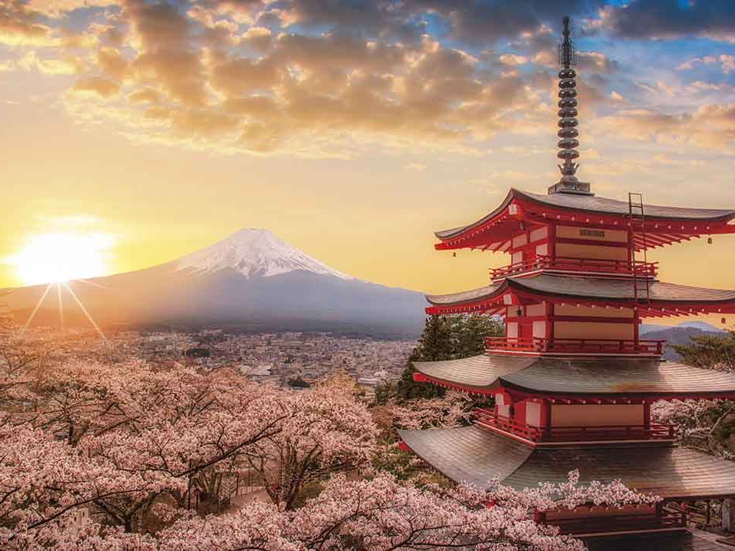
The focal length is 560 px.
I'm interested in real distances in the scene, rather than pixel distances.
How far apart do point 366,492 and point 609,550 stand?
197 inches

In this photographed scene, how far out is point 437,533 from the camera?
9.19 meters

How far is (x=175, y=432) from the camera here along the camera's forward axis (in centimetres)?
1155

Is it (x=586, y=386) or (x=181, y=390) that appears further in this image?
(x=181, y=390)

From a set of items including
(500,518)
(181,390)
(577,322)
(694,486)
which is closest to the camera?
(500,518)

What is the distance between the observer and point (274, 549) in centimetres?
754

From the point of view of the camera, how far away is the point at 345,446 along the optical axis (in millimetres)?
14038

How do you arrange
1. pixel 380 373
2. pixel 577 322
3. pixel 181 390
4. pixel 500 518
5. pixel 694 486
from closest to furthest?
pixel 500 518
pixel 694 486
pixel 577 322
pixel 181 390
pixel 380 373

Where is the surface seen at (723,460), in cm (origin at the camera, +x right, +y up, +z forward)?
(744, -387, 1158)

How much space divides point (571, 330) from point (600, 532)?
413 centimetres

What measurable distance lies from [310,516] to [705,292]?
33.1 feet

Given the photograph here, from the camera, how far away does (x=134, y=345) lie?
60095mm

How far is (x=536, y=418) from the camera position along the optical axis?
1194cm

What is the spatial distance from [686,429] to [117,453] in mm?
20584

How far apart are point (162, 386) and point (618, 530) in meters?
12.9

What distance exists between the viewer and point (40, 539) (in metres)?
7.86

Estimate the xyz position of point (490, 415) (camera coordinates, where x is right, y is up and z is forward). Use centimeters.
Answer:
(311, -355, 1406)

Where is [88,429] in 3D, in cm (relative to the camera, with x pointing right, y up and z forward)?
(-830, -459, 1655)

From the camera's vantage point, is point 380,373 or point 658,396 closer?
point 658,396

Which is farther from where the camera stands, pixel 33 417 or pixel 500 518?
pixel 33 417

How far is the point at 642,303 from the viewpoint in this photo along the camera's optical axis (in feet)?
39.3

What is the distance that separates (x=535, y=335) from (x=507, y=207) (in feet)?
10.1

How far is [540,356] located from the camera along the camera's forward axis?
40.2 feet
